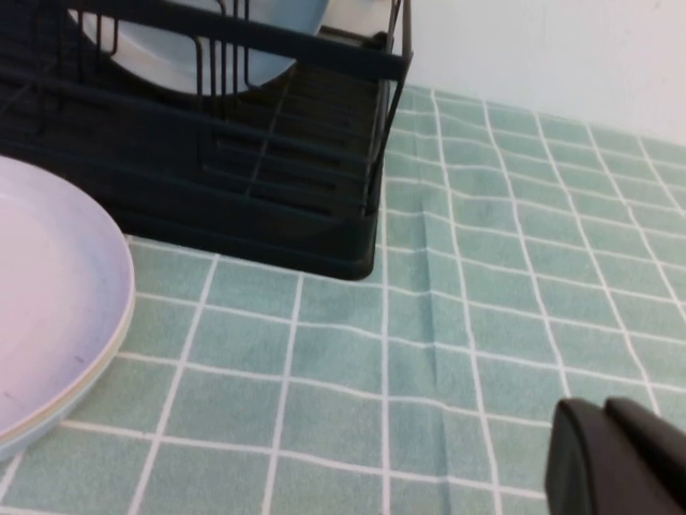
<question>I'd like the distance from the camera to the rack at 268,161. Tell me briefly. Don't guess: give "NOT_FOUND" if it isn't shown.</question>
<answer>The camera is 17.3 inches from the rack at 268,161.</answer>
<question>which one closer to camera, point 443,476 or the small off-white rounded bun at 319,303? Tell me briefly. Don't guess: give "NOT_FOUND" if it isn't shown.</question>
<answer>NOT_FOUND</answer>
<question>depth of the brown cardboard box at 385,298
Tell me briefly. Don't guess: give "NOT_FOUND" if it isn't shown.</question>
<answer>NOT_FOUND</answer>
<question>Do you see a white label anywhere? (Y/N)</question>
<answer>N</answer>
